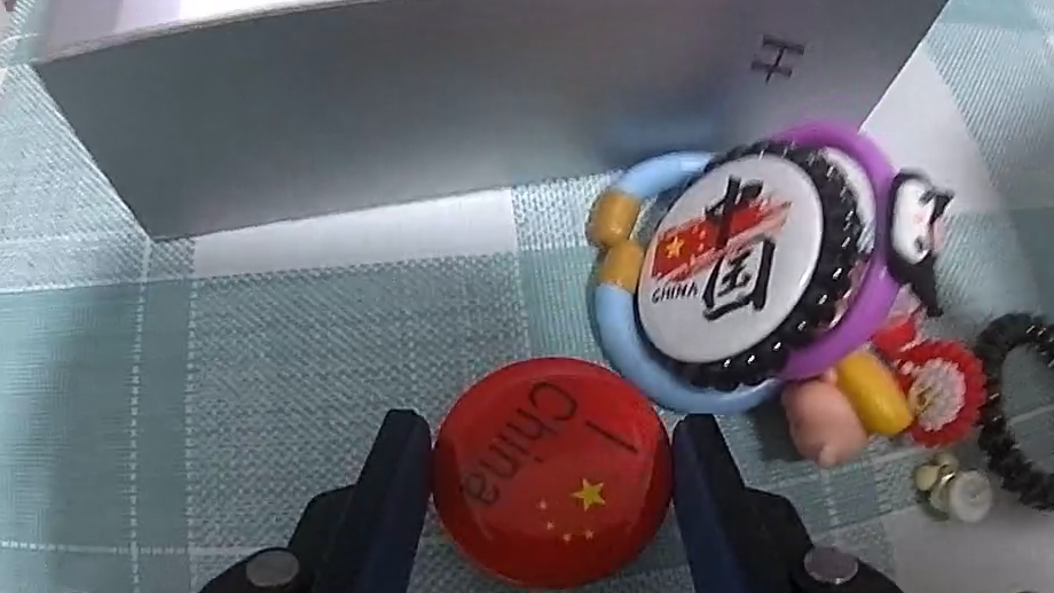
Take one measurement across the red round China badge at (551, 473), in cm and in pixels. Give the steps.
True span: about 3.9 cm
Edge pixels: (547, 358), (555, 589)
Apparent span = sqrt((555 - 547)^2 + (589 - 358)^2) = 231 px
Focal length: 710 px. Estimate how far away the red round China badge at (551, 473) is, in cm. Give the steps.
Distance from the camera = focal length * true span / apparent span = 710 * 3.9 / 231 = 12.0 cm
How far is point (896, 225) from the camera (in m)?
0.110
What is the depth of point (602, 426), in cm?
11.6
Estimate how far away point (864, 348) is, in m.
0.122
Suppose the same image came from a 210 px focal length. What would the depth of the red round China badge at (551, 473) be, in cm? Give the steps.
Distance from the camera = focal length * true span / apparent span = 210 * 3.9 / 231 = 3.5 cm
